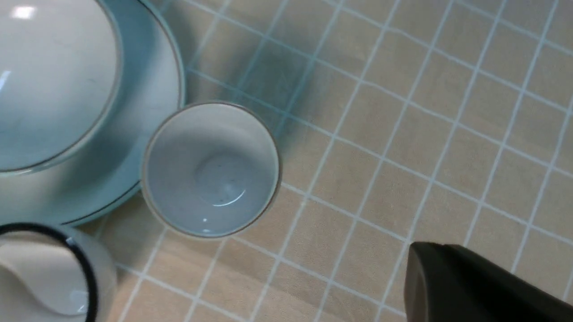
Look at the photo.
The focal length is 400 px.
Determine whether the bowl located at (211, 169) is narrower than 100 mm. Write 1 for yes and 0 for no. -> 1
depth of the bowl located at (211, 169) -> The camera is 280 mm from the bowl located at (211, 169).
